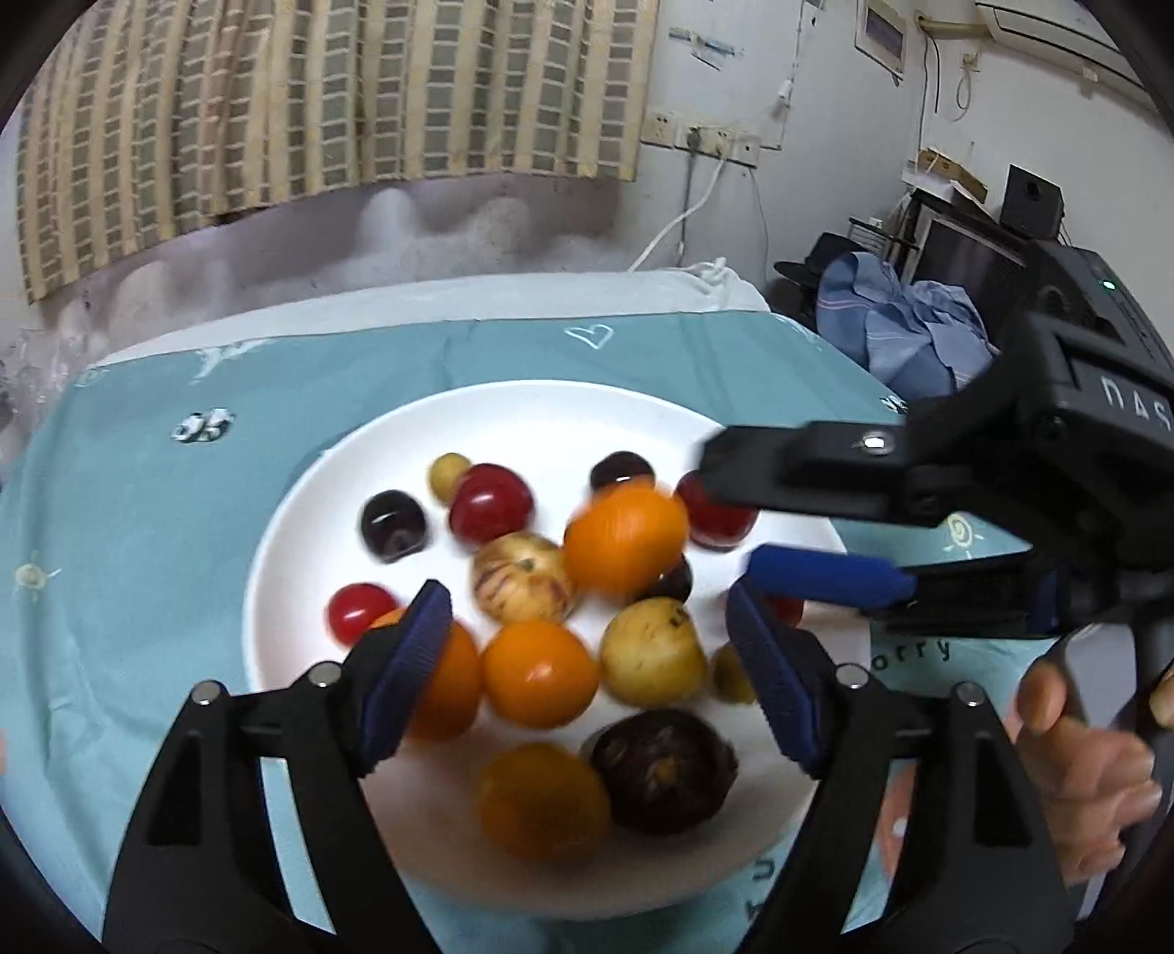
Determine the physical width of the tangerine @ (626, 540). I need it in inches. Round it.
2

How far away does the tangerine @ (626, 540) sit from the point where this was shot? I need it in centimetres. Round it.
15

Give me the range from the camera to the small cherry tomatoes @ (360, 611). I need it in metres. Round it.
0.14

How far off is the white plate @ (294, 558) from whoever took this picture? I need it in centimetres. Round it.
16

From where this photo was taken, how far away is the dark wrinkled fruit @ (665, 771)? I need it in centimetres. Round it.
11

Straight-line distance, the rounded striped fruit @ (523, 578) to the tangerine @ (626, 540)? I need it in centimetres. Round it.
4

